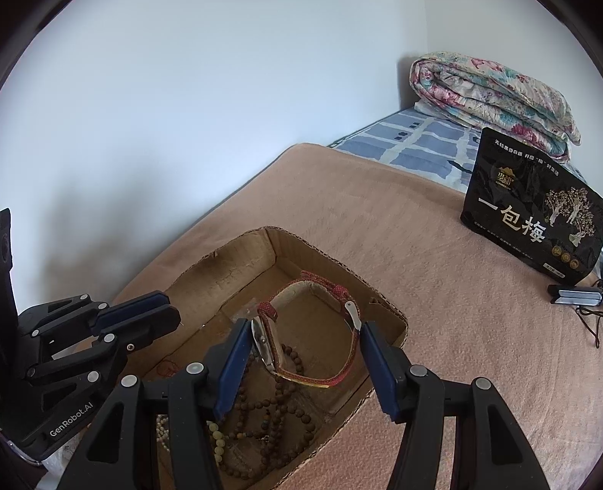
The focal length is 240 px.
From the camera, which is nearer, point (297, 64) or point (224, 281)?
point (224, 281)

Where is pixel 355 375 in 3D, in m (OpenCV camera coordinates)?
(0.045, 0.108, 0.171)

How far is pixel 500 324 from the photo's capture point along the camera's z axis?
176 mm

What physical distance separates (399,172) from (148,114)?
408 millimetres

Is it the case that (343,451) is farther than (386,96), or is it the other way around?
(386,96)

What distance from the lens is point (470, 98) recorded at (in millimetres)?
573

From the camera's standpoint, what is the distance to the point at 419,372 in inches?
2.74

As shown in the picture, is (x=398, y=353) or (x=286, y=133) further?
(x=286, y=133)

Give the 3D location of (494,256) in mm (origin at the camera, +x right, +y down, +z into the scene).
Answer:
(260, 9, 239)

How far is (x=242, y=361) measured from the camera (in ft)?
0.306

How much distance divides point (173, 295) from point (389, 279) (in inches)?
8.64

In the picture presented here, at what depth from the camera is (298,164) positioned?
42.4cm

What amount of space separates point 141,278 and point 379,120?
81.2cm

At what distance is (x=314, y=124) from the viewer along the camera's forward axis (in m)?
0.492

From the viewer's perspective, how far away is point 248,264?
23.8cm

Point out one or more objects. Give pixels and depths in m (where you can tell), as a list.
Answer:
- open cardboard box (210, 272): 0.213 m
- tan blanket (436, 302): 0.212 m
- black snack bag (531, 226)
- red-strap watch (321, 379)

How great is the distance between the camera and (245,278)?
24.3 centimetres

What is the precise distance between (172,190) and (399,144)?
0.517 meters
